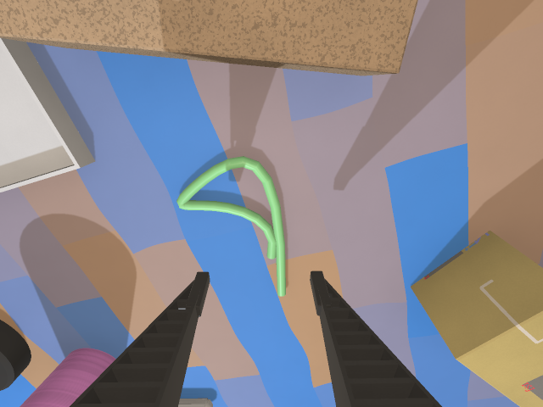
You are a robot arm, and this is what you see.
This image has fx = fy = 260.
Which way should the end effector shift to line up with the box located at x=491, y=315, left or right?
Answer:
right
Estimate the sideways and vertical offset of the spot at x=438, y=8 from the gripper's line of sight. (Unit: centimetres) Count right and up as positive.
Answer:
8.6, 13.0
Gripper-to-spot at x=423, y=58 alignment offset, please. (Unit: centimetres) Use signs: + is right and up.
Answer:
8.4, 10.9
you're the gripper. is the spot at x=274, y=86 less than 20 cm from your fingertips?
Answer:
yes
What's the along-axis gap between the gripper tips and the spot at x=438, y=8 (centimetres)?
Answer:
3.8
How far does the camera sit from the box located at x=491, y=315 (centimetres)?
Answer:
14.1
For the gripper to line up with the box located at x=491, y=315, what vertical move in the tool frame is needed (centimetres)? Positive means up.
Answer:
-1.4
